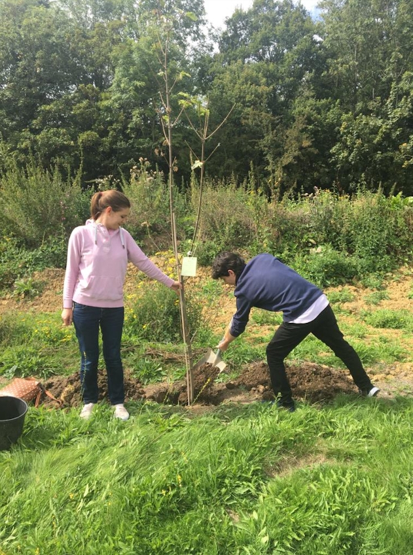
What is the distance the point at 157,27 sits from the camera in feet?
9.92

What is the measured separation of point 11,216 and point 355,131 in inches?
723

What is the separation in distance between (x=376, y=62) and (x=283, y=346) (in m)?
24.9

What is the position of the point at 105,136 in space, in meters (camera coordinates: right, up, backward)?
(-5.39, 7.52, -19.52)

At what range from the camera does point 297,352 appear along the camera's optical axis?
4.15m

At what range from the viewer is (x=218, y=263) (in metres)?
2.79

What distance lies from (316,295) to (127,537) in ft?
6.46

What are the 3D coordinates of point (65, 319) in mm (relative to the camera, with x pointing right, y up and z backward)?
(-1039, -308, -2697)

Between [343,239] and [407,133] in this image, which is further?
[407,133]

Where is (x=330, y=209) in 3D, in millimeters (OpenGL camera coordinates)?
(2710, 1483, -8000)

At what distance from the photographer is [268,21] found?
88.6 feet

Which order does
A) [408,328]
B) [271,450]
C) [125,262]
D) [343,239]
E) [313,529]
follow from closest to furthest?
[313,529] < [271,450] < [125,262] < [408,328] < [343,239]

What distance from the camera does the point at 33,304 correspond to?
6.45 metres

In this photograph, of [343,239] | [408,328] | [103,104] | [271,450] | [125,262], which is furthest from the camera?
[103,104]

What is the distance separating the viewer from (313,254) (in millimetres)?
7477

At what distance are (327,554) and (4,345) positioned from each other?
399 cm

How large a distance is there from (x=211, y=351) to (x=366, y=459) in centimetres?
143

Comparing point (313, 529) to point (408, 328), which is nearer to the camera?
point (313, 529)

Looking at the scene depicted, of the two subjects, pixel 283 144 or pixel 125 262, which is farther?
pixel 283 144

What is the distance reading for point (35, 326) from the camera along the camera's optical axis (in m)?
4.80

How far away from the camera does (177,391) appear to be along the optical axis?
133 inches

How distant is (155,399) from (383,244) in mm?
6190

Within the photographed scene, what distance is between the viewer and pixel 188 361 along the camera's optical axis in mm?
3137
